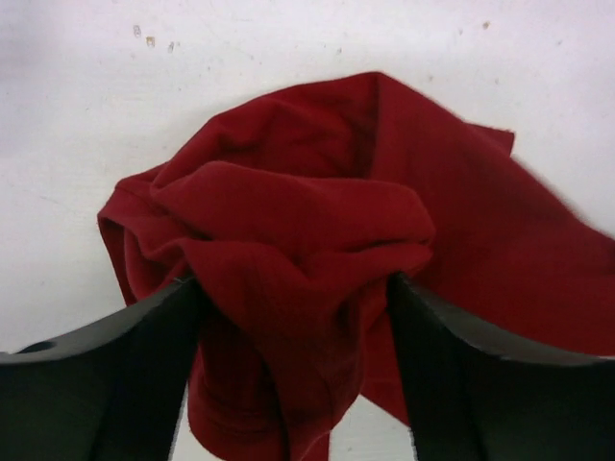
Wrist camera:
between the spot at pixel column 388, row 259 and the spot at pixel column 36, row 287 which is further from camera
Of the spot at pixel column 388, row 259 and the spot at pixel column 36, row 287, the one with the larger depth is the spot at pixel column 36, row 287.
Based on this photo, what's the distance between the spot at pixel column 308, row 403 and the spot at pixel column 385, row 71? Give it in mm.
The spot at pixel column 308, row 403 and the spot at pixel column 385, row 71 sit about 243 mm from each other.
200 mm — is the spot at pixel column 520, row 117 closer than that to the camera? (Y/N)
N.
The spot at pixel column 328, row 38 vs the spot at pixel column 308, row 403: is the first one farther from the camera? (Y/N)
Y.
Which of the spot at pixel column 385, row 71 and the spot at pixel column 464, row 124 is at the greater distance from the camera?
In this photo, of the spot at pixel column 385, row 71 and the spot at pixel column 464, row 124, the more distant one is the spot at pixel column 385, row 71.
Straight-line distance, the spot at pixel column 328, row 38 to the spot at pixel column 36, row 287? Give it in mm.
Straight-line distance, the spot at pixel column 328, row 38 to the spot at pixel column 36, row 287: 263 mm.
